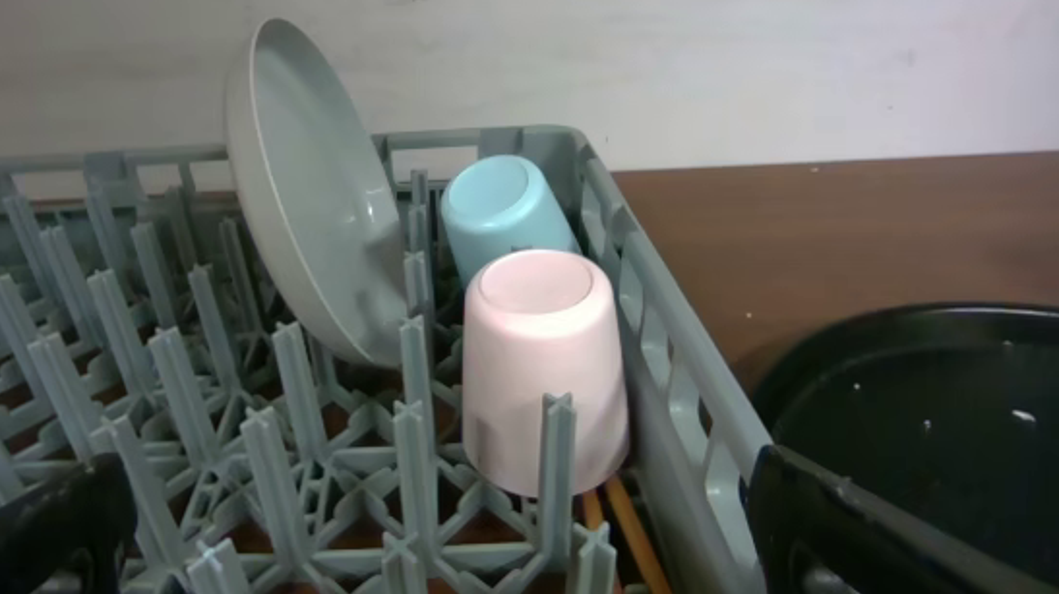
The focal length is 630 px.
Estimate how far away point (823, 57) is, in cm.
56.4
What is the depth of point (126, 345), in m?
0.33
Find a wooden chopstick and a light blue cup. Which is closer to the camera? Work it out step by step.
Wooden chopstick: pixel (622, 504), depth ≈ 26.1 cm
Light blue cup: pixel (506, 219), depth ≈ 31.5 cm
Compare the depths: 26.1 < 31.5
Answer: wooden chopstick
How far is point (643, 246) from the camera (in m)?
0.29
